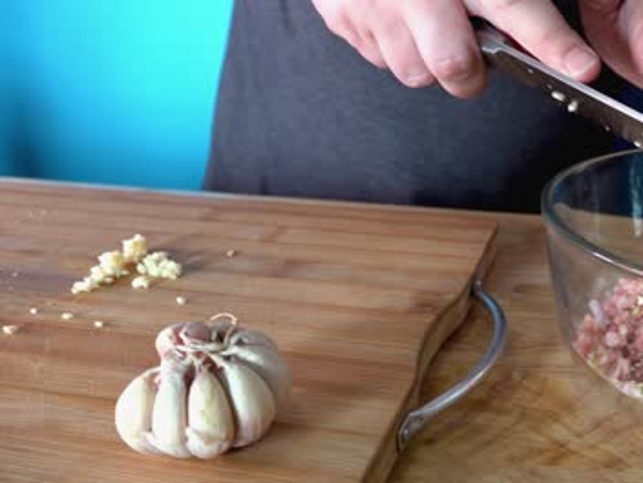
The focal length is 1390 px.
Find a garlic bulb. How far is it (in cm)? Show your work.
Position in the image: (205, 392)
Opposite edges: (117, 430), (280, 357)
Span in pixels = sqrt((280 - 117)**2 + (430 - 357)**2) = 179 px
Actual span ~ 6.0 cm
Distance from the camera = focal length * actual span / span in pixels = 1390 * 6.0 / 179 = 46.6 cm
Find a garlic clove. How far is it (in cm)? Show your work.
Position in the image: (209, 416)
Opposite edges: (203, 366), (210, 456)
Span in pixels = sqrt((210 - 203)**2 + (456 - 366)**2) = 90 px
Actual span ~ 3.0 cm
Distance from the camera = focal length * actual span / span in pixels = 1390 * 3.0 / 90 = 46.3 cm
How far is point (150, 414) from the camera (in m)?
0.465
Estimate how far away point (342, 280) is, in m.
0.604
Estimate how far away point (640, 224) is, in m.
0.650
